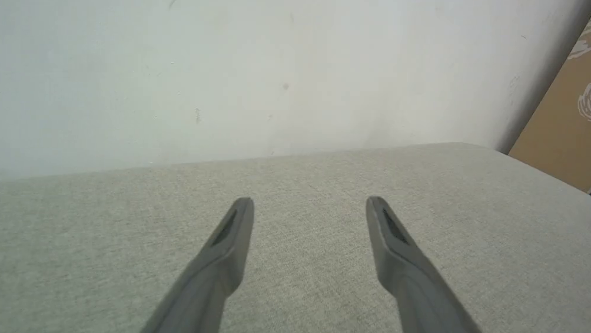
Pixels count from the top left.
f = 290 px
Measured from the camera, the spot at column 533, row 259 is 0.214 m away.
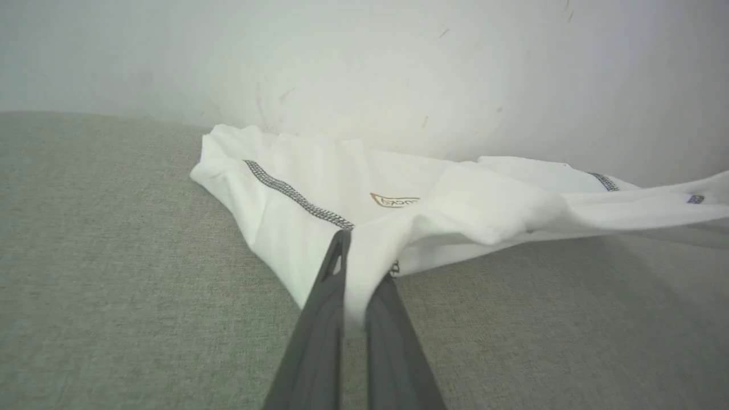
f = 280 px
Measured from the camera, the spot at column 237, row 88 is 0.395 m away.
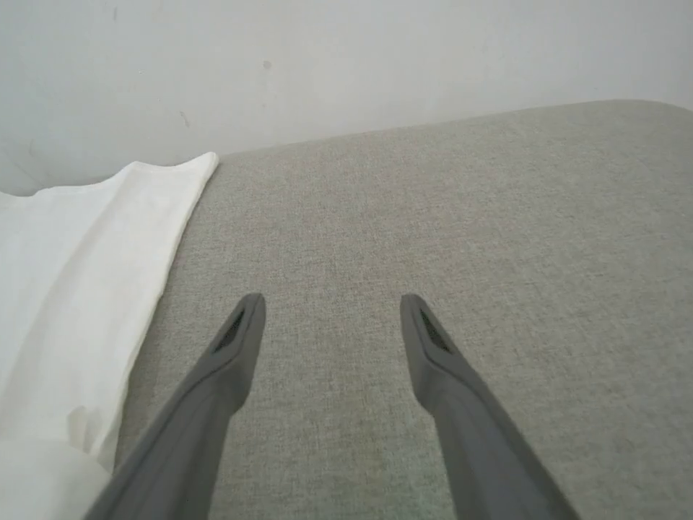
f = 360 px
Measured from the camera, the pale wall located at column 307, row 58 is 0.437 m away.
